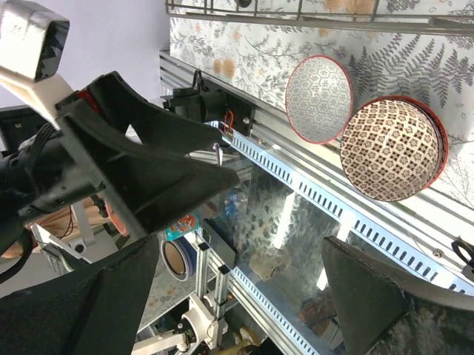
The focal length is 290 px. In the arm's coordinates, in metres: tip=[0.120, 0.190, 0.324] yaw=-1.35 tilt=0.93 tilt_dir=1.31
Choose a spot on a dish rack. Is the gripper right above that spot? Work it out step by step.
Dish rack: pixel (455, 24)
Going straight down, the gripper lands at: (428, 123)
Offset right in the image ≈ -0.026 m, after correcting for the viewing angle (in raw pixels, the point is right of the landing spot)
Offset up in the image ≈ 0.089 m
Image right, in the arm's axes = (cos(yaw), sin(yaw)) = (cos(-1.35), sin(-1.35)) = (0.219, -0.976)
Image up, in the arm's axes = (-sin(yaw), cos(yaw)) = (0.976, 0.219)
Move = offset right × image right + offset up × image up = -0.026 × (0.219, -0.976) + 0.089 × (0.976, 0.219) = (0.081, 0.045) m
New position = tip + move = (0.120, 0.190) + (0.081, 0.045) = (0.201, 0.235) m
Distance to move = √(0.081² + 0.045²) = 0.093 m
Lined up (within 0.02 m)? 0.093 ≥ 0.02, so no
